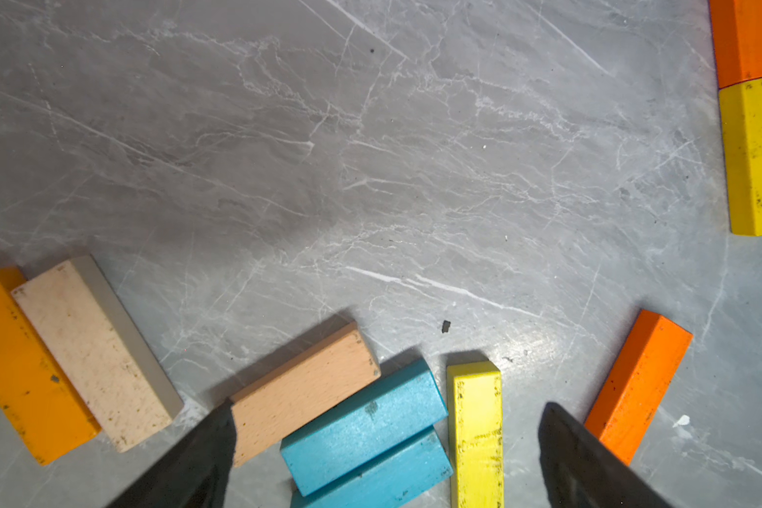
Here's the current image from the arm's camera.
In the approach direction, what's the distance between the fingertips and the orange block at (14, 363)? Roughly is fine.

5 cm

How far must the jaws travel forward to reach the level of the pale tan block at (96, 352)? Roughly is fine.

6 cm

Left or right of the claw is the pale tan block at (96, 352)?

Left

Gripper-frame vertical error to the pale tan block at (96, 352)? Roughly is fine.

Down 3 cm

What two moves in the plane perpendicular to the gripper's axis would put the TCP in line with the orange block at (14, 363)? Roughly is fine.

Left 18 cm; down 3 cm

